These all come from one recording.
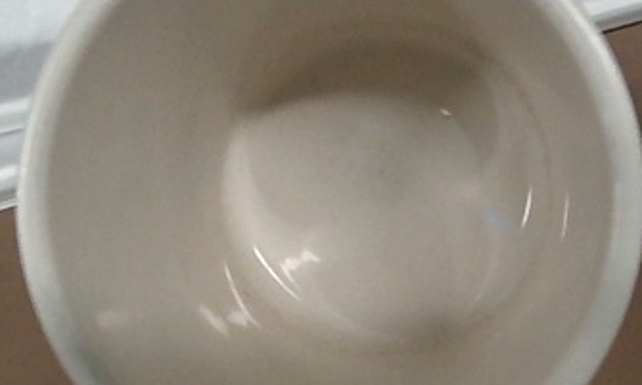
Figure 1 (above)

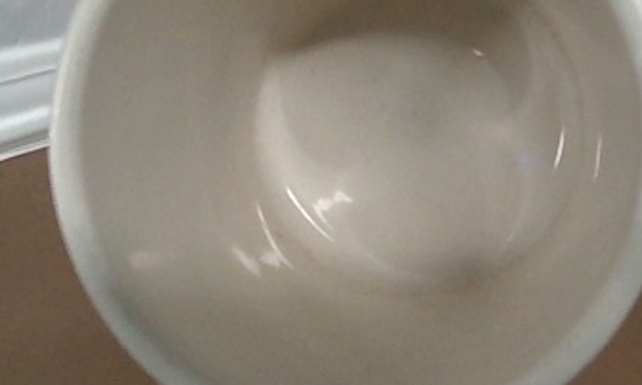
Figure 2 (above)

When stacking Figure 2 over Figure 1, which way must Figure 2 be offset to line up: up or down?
Down
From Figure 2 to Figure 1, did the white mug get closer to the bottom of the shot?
Yes
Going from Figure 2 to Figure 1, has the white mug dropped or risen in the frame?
Dropped
